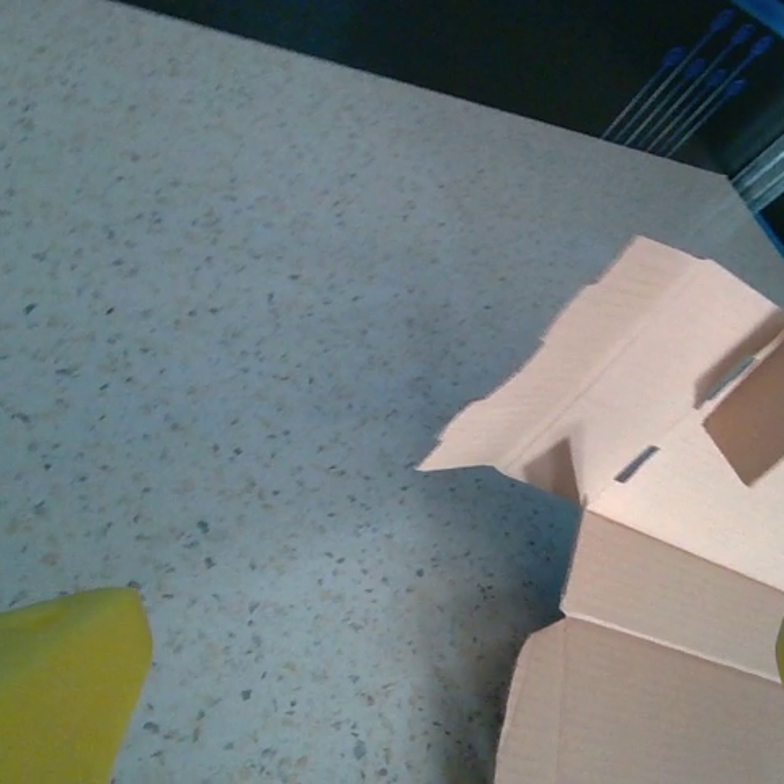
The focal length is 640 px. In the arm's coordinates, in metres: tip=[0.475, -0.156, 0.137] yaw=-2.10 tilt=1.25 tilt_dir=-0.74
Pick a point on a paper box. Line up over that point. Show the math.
Paper box: at (714, 474)
Going straight down, the gripper lands at: (220, 760)
Offset right in the image ≈ 0.137 m
Offset up in the image ≈ 0.097 m
Image right, in the arm's axes = (cos(yaw), sin(yaw)) = (cos(-2.10), sin(-2.10)) = (-0.505, -0.863)
Image up, in the arm's axes = (-sin(yaw), cos(yaw)) = (0.863, -0.505)
Move = offset right * image right + offset up * image up = 0.137 * (-0.505, -0.863) + 0.097 * (0.863, -0.505) = (0.015, -0.167) m
Target = tip + move = (0.475, -0.156) + (0.015, -0.167) = (0.490, -0.323) m
Distance to move = sqrt(0.015^2 + (-0.167)^2) = 0.168 m
Lined up to begin with (within 0.02 m)? 0.168 >= 0.02, so no
